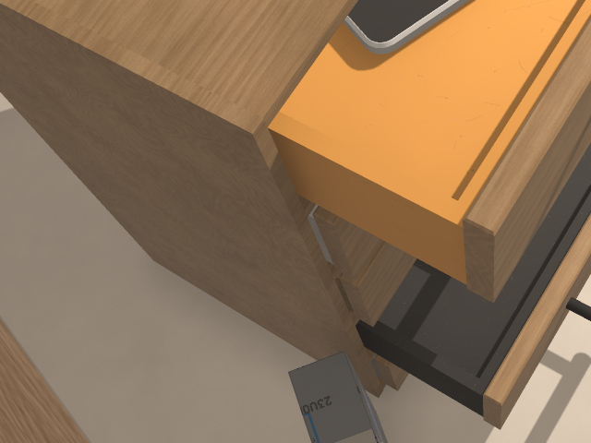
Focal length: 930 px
**Question:** Say whether point x=471, y=156 is located less than 20cm from the camera that shot this. Return JSON.
**Answer:** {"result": false}

**Question:** Which has more distance from the camera: point x=209, y=400 or point x=78, y=429? Return JSON.
**Answer:** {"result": "point x=78, y=429"}

**Question:** How far is point x=538, y=392 away from point x=209, y=400, in cm? Return JSON.
**Answer:** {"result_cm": 25.2}

**Question:** Checking: how far is point x=399, y=400 from my camera right now, in cm? Return JSON.
**Answer:** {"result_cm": 70.4}

**Question:** How far from the camera would you say point x=366, y=379 is, in cm? Return JSON.
**Answer:** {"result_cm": 66.6}

**Question:** Give me the depth of point x=357, y=109. Answer in cm. Return JSON.
**Answer:** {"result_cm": 41.9}

**Question:** How far apart are point x=78, y=429 and point x=357, y=109 in real space, point to point, in cm? Return JSON.
**Answer:** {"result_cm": 113.4}

**Question:** What depth does the camera see point x=538, y=392 at, in cm? Return JSON.
**Answer:** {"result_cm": 68.7}

